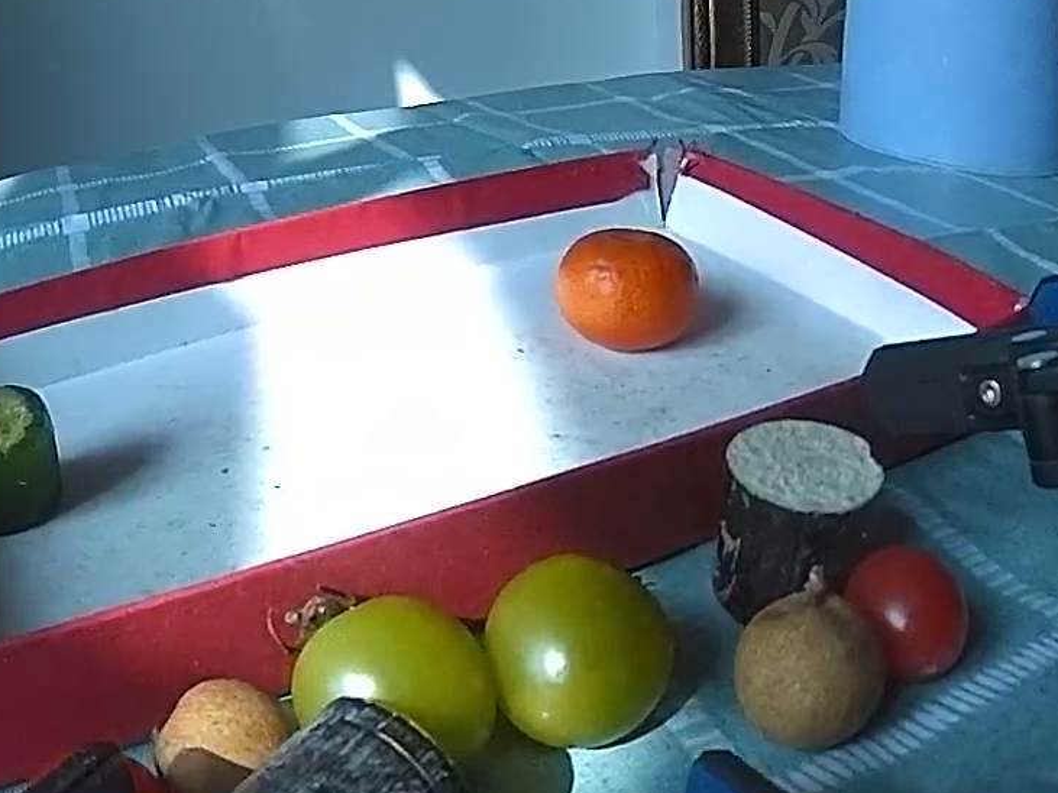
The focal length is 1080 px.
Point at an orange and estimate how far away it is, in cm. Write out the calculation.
Location: (624, 281)
Edges: (555, 290), (696, 290)
Size in the image = 696 − 555 = 141 px
Actual size ≈ 4.4 cm
Distance from the camera = focal length × actual size / size in the image = 1080 × 4.4 / 141 = 33.7 cm
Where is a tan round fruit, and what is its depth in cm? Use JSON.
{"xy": [808, 667], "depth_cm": 17.7}
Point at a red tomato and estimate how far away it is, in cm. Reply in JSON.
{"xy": [896, 588], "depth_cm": 19.3}
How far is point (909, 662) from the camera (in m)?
0.188
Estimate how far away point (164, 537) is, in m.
0.257
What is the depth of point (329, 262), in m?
0.368
